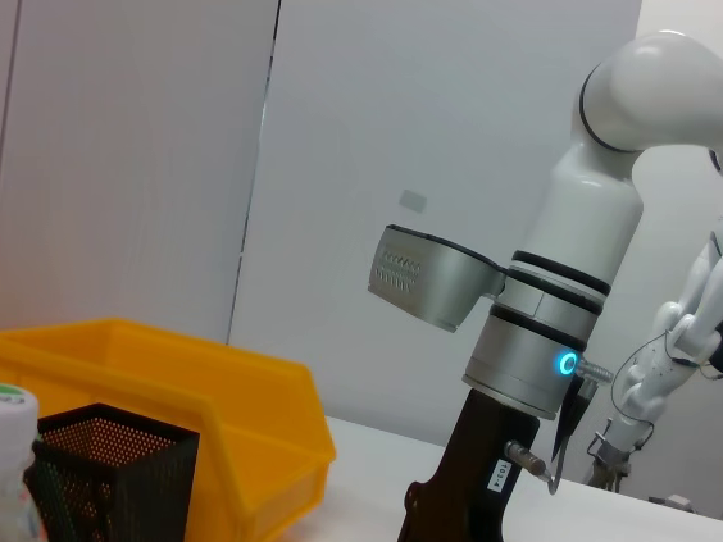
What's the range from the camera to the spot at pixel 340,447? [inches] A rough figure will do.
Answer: 31
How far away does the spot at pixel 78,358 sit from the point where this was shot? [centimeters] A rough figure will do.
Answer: 61
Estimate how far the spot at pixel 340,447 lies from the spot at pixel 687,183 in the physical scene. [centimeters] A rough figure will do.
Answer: 201
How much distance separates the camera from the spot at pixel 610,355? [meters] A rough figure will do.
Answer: 2.56
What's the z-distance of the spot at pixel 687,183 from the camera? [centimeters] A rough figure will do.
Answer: 246
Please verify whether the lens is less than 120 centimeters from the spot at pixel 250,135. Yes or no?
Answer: yes
